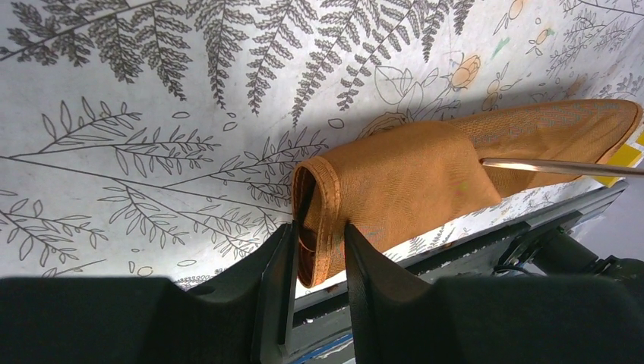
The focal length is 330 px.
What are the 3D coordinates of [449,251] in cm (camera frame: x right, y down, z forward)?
(13.3, 7.0, 34.4)

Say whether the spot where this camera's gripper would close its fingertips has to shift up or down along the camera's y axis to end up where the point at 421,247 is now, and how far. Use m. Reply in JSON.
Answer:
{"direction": "down", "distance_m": 0.034}

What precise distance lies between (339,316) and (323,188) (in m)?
0.185

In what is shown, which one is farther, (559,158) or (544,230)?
(544,230)

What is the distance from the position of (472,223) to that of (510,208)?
0.223 feet

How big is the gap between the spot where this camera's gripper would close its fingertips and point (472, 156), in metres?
0.087

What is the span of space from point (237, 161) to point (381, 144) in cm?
6.1

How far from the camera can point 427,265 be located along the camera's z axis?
12.47 inches

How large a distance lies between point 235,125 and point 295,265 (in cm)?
5.9

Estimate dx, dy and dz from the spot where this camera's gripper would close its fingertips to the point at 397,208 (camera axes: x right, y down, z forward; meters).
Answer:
(0.038, -0.008, 0.010)

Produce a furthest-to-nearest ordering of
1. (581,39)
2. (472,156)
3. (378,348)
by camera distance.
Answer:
(581,39) → (472,156) → (378,348)

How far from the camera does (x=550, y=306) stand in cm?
3.2

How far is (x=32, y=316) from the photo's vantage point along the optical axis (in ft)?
0.105

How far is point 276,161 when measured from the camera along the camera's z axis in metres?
0.135

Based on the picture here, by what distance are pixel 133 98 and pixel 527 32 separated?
0.188 meters

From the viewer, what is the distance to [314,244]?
0.144 m

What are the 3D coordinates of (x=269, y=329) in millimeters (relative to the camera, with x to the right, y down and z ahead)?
(-13, 34, 77)

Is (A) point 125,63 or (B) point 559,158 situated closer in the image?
(A) point 125,63

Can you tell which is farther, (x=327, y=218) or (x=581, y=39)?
(x=581, y=39)

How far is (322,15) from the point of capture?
0.352ft

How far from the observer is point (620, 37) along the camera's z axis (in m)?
0.230

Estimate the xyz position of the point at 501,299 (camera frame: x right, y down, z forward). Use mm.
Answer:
(18, 11, 33)

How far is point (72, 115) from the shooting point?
8.8 cm

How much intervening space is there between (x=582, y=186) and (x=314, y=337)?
42.6 cm

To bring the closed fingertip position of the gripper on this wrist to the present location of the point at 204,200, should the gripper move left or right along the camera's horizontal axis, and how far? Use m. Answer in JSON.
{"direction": "left", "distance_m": 0.045}

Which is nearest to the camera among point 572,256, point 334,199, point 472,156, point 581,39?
point 334,199

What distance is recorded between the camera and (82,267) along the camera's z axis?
0.386 ft
